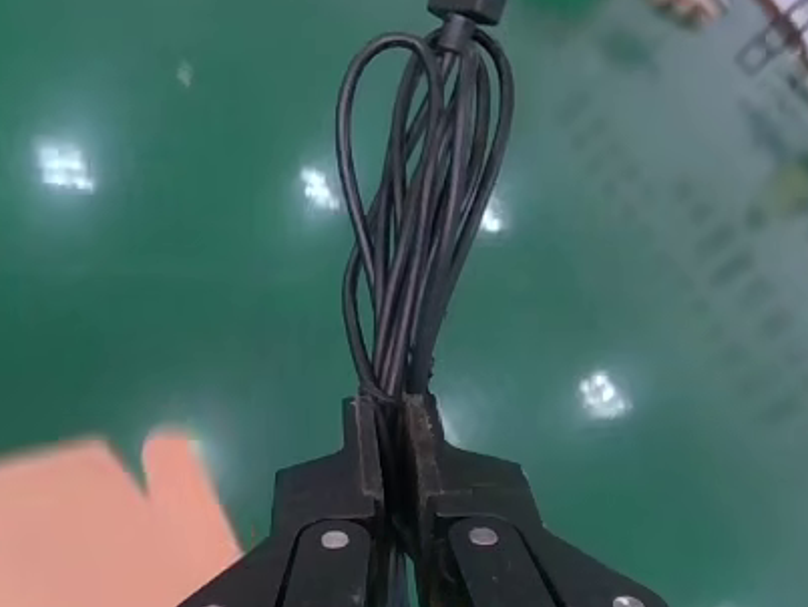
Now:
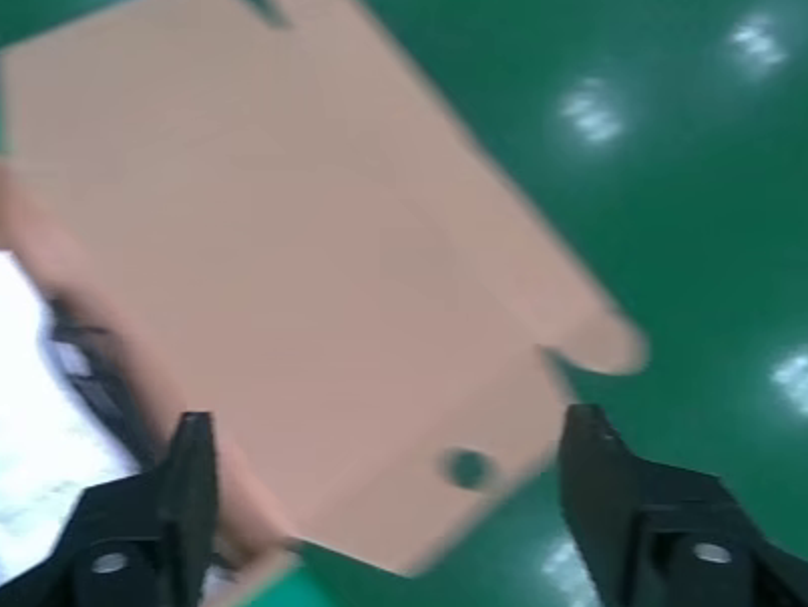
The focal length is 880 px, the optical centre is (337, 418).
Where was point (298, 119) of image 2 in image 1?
[143, 576]
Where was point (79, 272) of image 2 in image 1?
out of view
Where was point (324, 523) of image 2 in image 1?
out of view
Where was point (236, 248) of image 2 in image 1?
out of view
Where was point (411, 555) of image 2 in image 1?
out of view
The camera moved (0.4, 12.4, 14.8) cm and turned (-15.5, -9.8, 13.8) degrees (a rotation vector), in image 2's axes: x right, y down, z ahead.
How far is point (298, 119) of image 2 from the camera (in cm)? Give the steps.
In image 1: (143, 576)
Lens distortion: small
With the camera's turn undone = (143, 576) rotated by (15.5, 9.8, -13.8) degrees = (311, 359)
Parallax in y = 359 - 119 = 240 px
Pixels from centre = 359 - 418 = -59 px
Depth = (focal length * move down - pixels from centre * move ahead) / parallax = (880 * 12.4 - (-59) * 14.8) / 240 = (10912 - (-873.2)) / 240 = 11785.2 / 240 = 49.1 cm
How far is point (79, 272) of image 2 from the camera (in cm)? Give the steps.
In image 1: out of view, so can't triangulate
Depth ~ 41.9 cm
